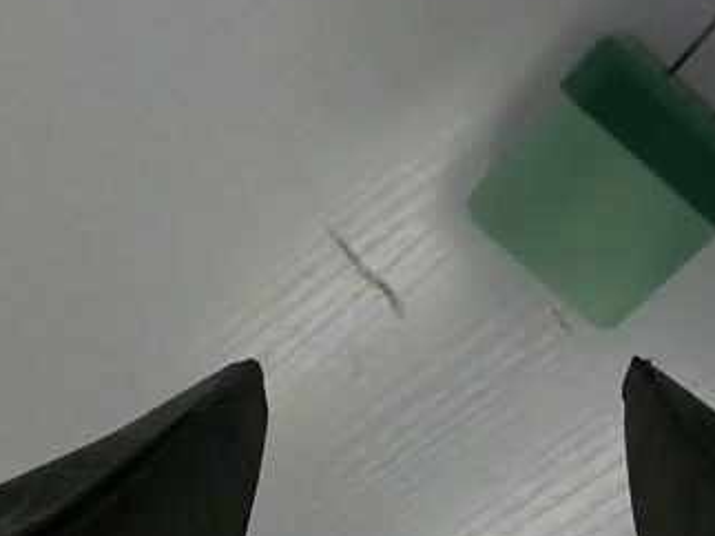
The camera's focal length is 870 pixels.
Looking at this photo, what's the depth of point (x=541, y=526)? Approx. 21.2cm
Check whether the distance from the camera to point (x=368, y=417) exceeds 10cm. Yes
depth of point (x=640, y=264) Approx. 16.0cm
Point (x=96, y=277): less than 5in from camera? No
